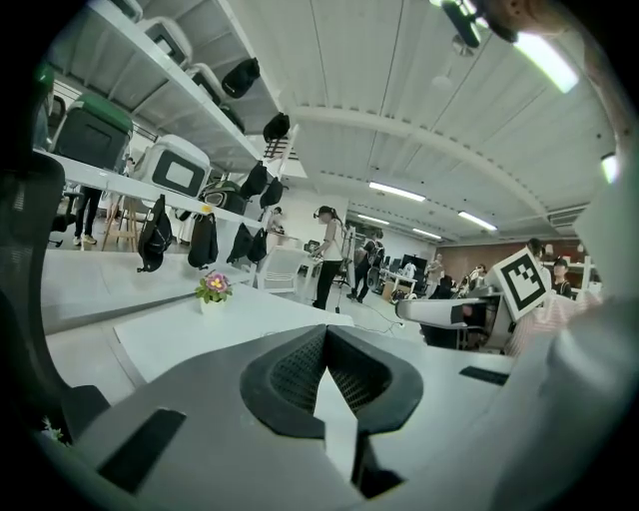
Q: Can you tell how far pixel (284, 251) is from the camera?
(1) 2.73 m (2) 1.39 m
A: 2
Q: Give me the depth of pixel (419, 304).
(1) 0.07 m (2) 0.15 m (3) 0.03 m
A: 2
Q: What's the depth to pixel (426, 246)?
(1) 2.75 m (2) 7.20 m (3) 4.45 m
A: 3
Q: From pixel (309, 216), how far is pixel (372, 296)?
(1) 3.11 m (2) 5.56 m
A: 1
